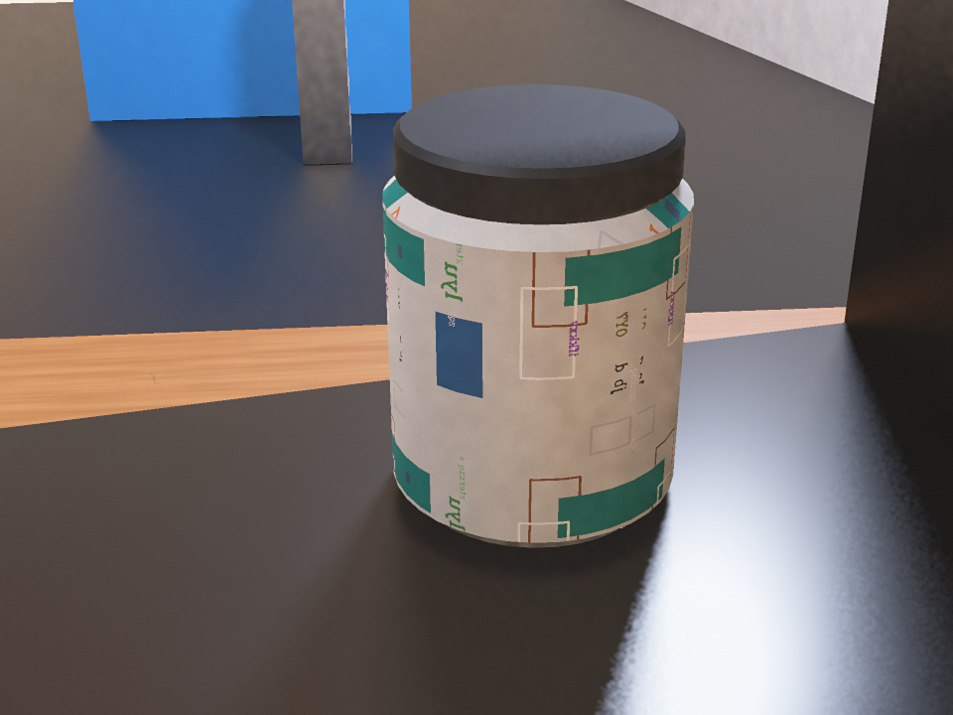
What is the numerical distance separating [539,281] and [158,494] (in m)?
0.15

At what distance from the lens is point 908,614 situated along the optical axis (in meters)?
0.35

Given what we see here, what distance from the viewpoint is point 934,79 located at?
427 millimetres

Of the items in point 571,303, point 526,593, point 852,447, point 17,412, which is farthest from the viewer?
point 17,412

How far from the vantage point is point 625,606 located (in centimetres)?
35.0

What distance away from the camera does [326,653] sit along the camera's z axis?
1.093 ft

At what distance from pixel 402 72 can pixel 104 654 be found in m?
3.11

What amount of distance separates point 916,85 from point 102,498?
0.973ft

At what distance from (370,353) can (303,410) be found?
7.4 cm

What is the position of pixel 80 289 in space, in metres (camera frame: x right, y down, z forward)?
(-0.732, -0.126, 2.411)

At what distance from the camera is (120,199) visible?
283.3 centimetres

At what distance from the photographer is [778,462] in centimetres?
41.4

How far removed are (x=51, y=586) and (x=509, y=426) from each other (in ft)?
0.44

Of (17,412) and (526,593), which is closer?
(526,593)

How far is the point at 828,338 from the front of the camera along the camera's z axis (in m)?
0.49

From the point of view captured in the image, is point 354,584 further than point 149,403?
No

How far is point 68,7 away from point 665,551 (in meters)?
4.58

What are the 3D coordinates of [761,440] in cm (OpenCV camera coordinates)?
(9.3, 2.7, 42.6)

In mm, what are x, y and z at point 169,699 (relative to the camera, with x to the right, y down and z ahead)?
(-75, 84, 319)

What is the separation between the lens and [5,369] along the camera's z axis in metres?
0.50

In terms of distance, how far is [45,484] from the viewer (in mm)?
405

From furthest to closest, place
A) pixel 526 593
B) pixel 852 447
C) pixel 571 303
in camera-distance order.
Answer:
pixel 852 447 → pixel 526 593 → pixel 571 303
